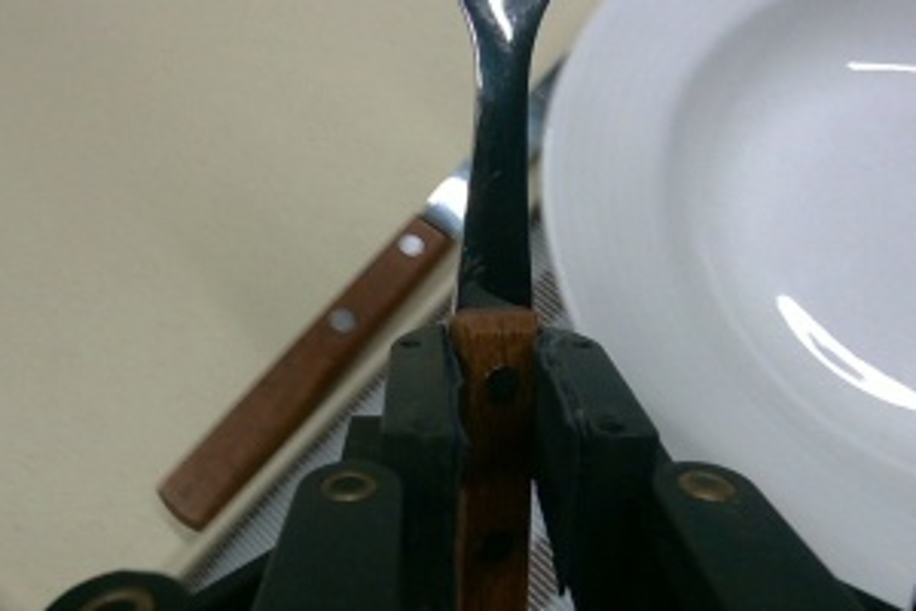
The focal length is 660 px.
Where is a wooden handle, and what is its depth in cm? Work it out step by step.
Pixel: (273, 410)
Opposite edges: (174, 514), (440, 232)
Apparent span = √((440 − 174)² + (514 − 232)²) = 388 px
True span ≈ 9.7 cm
Depth = focal length × true span / apparent span = 660 × 9.7 / 388 = 16.5 cm
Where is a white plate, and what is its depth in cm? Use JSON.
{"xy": [816, 142], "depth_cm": 18.3}
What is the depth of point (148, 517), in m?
0.168
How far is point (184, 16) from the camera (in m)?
0.225
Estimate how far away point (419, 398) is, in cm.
8.1
